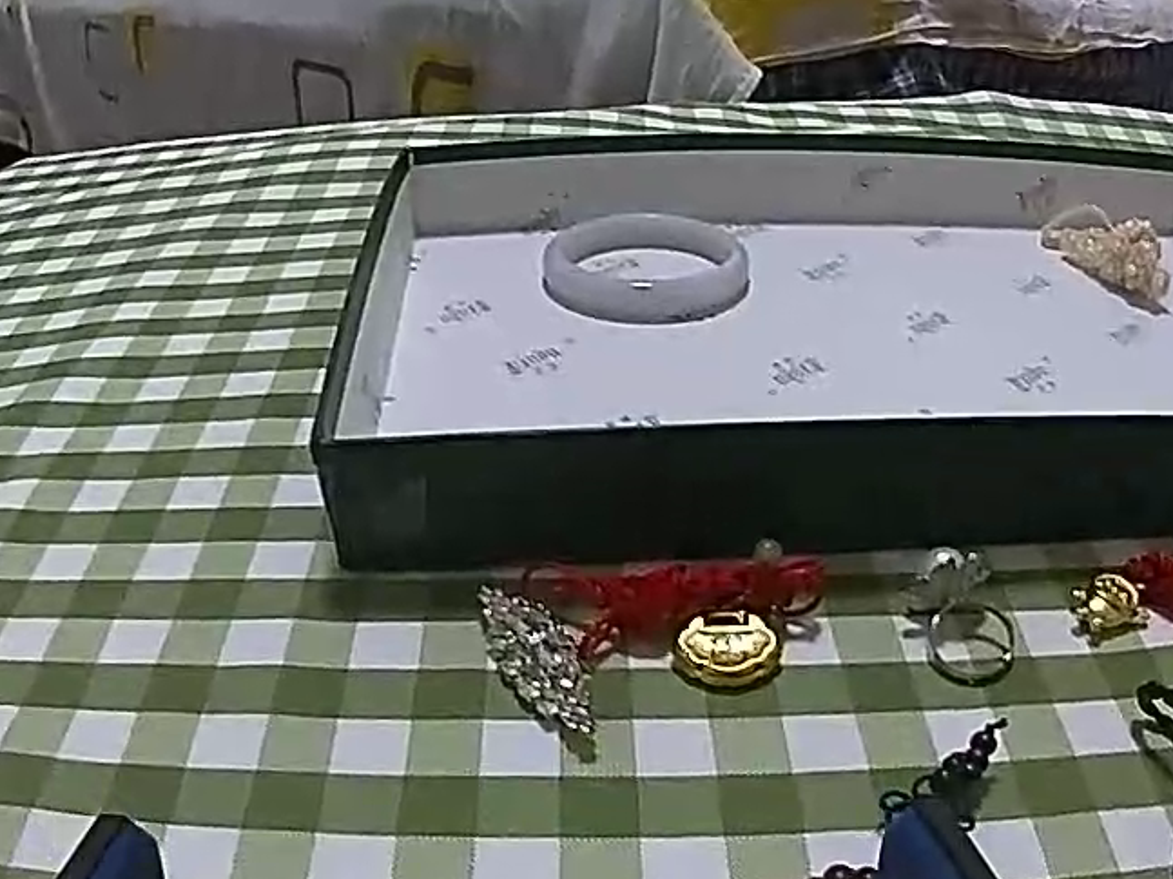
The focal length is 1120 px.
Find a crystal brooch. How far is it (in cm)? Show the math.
Pixel: (541, 678)
Opposite edges: (514, 594), (568, 747)
Size in the image = √((568 − 514)² + (747 − 594)²) = 162 px
Real size ≈ 3.4 cm
Distance = focal length × real size ÷ size in the image = 1120 × 3.4 ÷ 162 = 23.5 cm
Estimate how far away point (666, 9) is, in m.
0.624
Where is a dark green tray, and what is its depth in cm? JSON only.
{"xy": [909, 506], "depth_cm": 23.9}
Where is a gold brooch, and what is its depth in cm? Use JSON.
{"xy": [1108, 256], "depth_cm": 35.6}
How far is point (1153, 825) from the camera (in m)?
0.180
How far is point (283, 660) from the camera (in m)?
0.230
